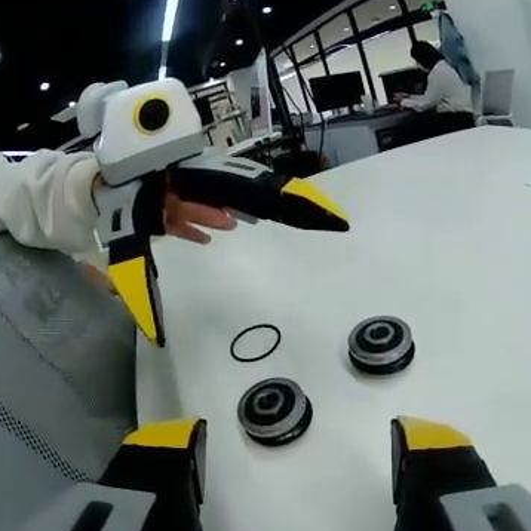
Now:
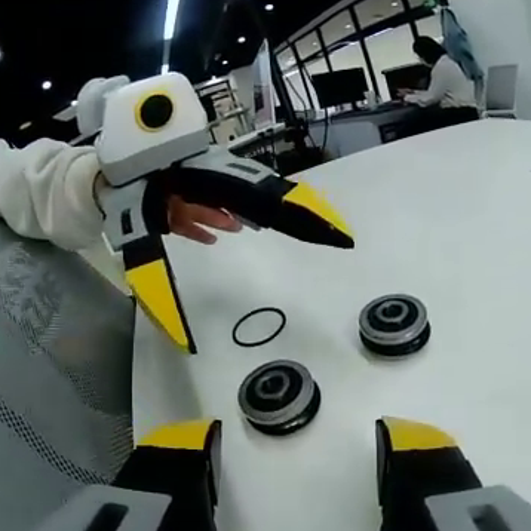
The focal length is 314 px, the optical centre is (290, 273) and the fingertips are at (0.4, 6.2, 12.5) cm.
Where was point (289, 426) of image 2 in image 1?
[283, 437]
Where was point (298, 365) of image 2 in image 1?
[292, 382]
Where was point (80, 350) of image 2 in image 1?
[83, 361]
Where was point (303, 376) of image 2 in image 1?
[296, 392]
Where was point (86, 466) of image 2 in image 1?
[87, 470]
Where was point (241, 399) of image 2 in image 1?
[239, 414]
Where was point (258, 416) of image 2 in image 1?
[256, 429]
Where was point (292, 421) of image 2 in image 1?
[287, 434]
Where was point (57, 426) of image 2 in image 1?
[60, 432]
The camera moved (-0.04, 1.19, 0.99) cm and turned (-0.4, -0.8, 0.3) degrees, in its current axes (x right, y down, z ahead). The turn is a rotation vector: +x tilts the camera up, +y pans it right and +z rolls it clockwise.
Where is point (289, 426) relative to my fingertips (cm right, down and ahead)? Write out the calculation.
Same point in image 1: (283, 437)
Lens distortion: too large to triangulate
Estimated depth: about 14.2 cm
Right of the camera: about -0.1 cm
Down from the camera: about 7.5 cm
From the fingertips = (right, down, depth) - fingertips = (-0.1, 7.5, 14.2) - (0.4, 6.2, 12.5) = (-0.5, 1.3, 1.7) cm
Between the fingers? no
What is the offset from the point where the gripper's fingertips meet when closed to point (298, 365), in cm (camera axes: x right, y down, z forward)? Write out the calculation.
Same point in image 1: (292, 382)
Lens distortion: too large to triangulate
Estimated depth: about 16.5 cm
Right of the camera: about 0.4 cm
Down from the camera: about 5.0 cm
From the fingertips = (right, down, depth) - fingertips = (0.4, 5.0, 16.5) - (0.4, 6.2, 12.5) = (0.0, -1.2, 4.0) cm
Between the fingers? no
